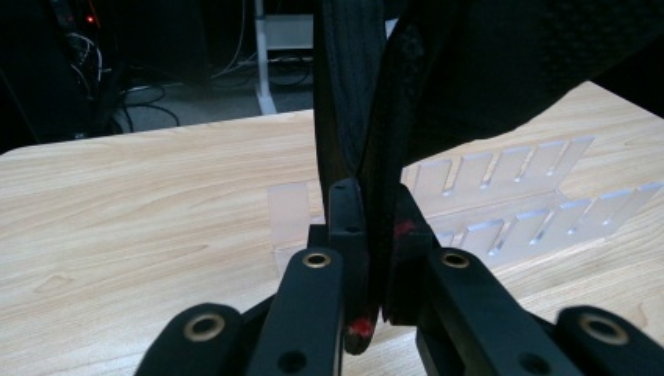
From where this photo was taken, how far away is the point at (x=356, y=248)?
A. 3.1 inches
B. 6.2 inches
A
